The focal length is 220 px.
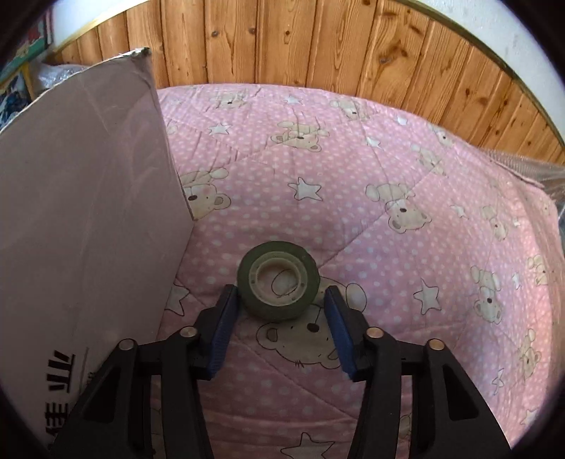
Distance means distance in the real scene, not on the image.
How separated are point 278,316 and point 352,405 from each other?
7.0cm

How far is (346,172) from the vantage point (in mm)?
192

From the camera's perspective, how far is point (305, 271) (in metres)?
0.121

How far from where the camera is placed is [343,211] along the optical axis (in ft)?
0.542

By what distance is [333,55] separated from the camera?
10.26 inches

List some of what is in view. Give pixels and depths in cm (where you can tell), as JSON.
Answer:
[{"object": "cardboard box", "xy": [81, 219]}, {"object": "pink bear-print bedspread", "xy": [406, 212], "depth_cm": 17.1}, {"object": "tape roll", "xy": [278, 281], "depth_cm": 12.7}]

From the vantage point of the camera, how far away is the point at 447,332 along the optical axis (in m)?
0.112

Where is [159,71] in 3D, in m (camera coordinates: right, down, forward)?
(-0.240, -0.325, 0.295)

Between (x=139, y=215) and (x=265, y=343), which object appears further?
(x=265, y=343)

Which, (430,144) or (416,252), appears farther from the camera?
(430,144)

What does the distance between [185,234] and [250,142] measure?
12.4cm

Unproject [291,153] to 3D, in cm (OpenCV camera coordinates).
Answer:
(1.2, -7.8, 20.1)

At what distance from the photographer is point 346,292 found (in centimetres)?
12.9

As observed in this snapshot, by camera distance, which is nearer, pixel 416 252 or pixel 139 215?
pixel 139 215

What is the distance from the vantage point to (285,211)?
16.1 cm

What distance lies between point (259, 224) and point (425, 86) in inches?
15.38

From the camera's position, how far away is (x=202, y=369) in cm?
6.3

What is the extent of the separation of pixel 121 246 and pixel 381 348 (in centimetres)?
10.5
